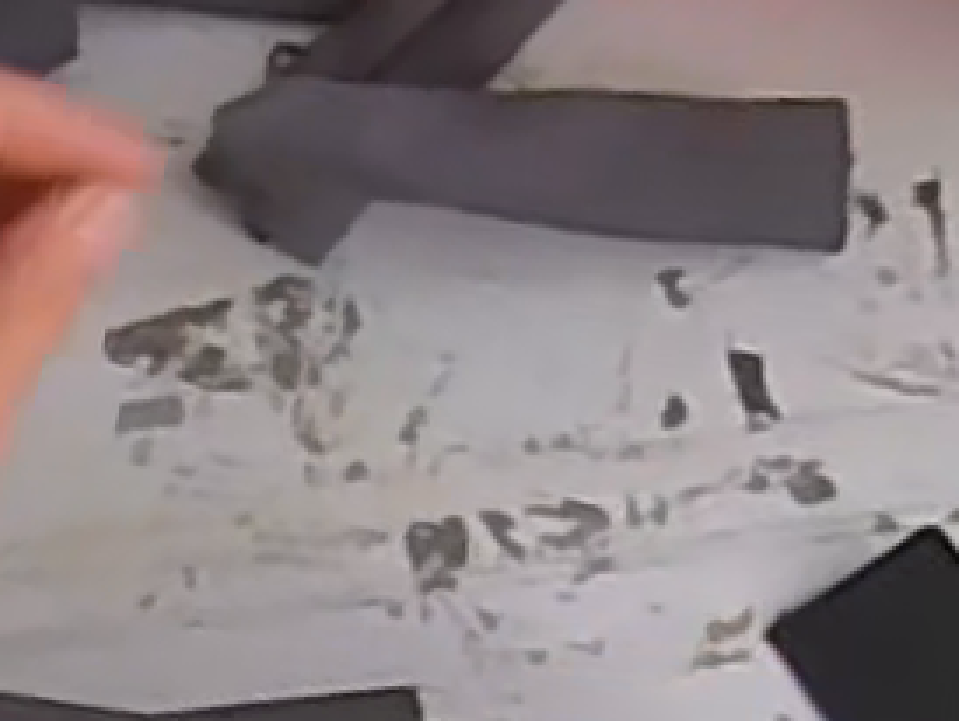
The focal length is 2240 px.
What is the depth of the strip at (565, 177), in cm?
51.6
